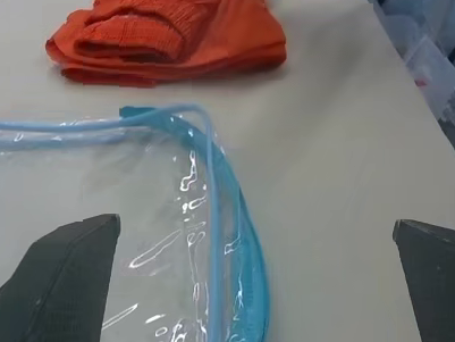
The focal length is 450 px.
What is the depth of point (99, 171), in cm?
30.5
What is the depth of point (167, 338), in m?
0.20
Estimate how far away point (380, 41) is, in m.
0.39
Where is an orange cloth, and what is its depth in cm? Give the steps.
Pixel: (178, 16)
Opposite edges: (50, 39), (265, 2)
Size in pixels = √((265 − 50)² + (39 − 2)²) = 218 px
Actual size ≈ 19.6 cm
Depth = focal length × actual size / size in pixels = 450 × 19.6 / 218 = 40.5 cm
